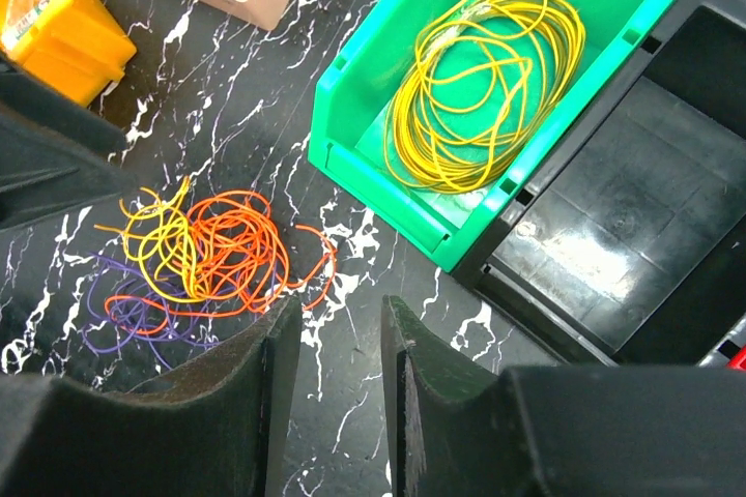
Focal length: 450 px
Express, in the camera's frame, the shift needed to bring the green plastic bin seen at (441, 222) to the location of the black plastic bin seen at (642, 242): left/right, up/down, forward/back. right 12.6 centimeters / down 1.2 centimeters / forward 0.7 centimeters
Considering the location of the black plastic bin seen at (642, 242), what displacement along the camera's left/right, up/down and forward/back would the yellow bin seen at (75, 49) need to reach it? right 38.1 centimeters / down 14.2 centimeters / back 4.8 centimeters
